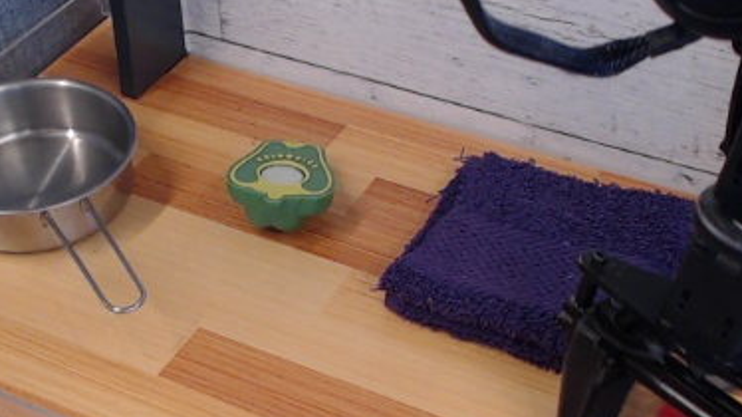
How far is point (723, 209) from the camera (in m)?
0.357
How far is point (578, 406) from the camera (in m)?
0.422
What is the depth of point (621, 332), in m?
0.412
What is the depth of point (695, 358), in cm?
37.9
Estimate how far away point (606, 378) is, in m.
0.415
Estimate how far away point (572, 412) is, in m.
0.426
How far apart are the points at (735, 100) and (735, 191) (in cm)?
2.6
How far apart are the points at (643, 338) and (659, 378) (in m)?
0.017
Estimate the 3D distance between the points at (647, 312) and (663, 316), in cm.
0.8
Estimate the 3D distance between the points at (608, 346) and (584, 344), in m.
0.009
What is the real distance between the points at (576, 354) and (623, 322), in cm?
1.9
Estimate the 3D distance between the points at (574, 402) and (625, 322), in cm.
3.4
